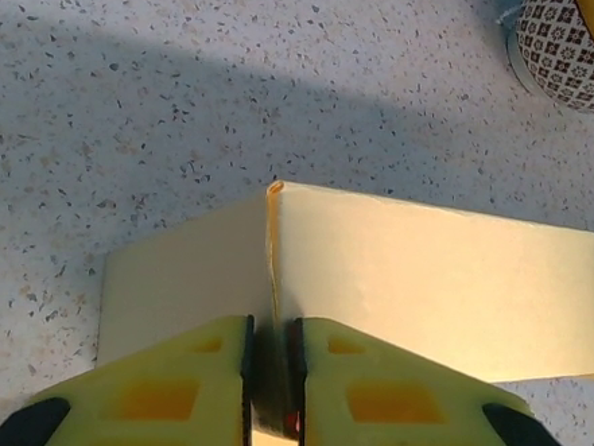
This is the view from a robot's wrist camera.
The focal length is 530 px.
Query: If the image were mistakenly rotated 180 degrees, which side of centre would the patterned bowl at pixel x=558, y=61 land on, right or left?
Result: Left
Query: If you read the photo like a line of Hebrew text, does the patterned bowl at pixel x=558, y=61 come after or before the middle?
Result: Before
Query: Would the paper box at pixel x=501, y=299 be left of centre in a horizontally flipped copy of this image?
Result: Yes
